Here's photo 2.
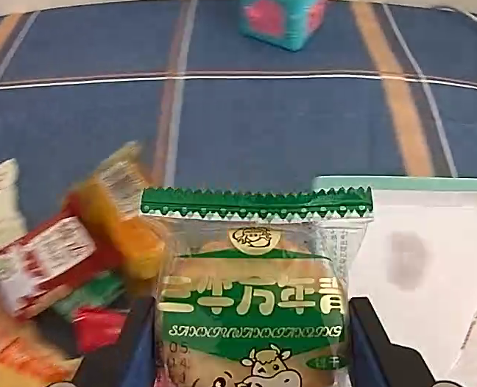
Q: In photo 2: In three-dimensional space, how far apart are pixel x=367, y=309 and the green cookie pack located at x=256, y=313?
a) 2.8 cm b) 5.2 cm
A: a
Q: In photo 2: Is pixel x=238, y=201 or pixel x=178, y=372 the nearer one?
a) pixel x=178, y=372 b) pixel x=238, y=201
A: a
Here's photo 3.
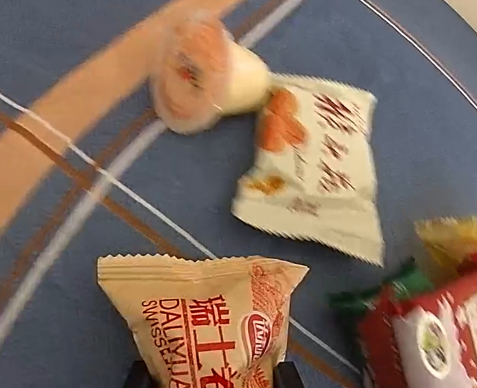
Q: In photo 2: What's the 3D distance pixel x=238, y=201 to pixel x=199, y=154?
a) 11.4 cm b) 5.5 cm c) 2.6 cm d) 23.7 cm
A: d
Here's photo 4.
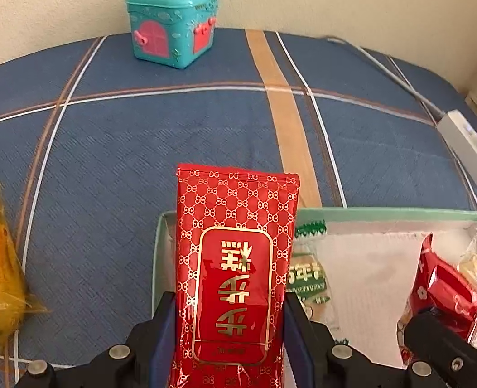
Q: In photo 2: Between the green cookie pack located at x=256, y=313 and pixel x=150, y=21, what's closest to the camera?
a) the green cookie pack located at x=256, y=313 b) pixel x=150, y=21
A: a
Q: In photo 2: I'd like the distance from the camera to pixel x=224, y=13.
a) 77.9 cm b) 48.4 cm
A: b
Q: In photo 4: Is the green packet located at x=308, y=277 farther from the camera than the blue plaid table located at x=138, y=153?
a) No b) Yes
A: a
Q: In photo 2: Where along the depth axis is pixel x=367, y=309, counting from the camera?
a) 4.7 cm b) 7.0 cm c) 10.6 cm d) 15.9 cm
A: c
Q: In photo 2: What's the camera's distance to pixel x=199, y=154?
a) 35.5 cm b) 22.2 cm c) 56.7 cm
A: a
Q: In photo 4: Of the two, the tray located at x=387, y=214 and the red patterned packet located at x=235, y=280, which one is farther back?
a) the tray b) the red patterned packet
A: a
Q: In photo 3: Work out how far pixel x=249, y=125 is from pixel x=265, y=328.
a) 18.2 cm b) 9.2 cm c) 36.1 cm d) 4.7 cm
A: b
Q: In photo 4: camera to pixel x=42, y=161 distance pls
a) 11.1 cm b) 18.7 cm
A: b
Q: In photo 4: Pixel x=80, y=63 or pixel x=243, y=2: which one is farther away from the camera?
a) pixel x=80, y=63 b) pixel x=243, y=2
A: b
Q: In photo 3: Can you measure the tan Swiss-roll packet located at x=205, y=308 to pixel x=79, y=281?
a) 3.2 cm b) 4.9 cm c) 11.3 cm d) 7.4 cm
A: b
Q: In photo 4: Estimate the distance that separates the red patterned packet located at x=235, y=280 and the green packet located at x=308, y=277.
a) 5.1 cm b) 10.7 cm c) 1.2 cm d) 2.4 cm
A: a
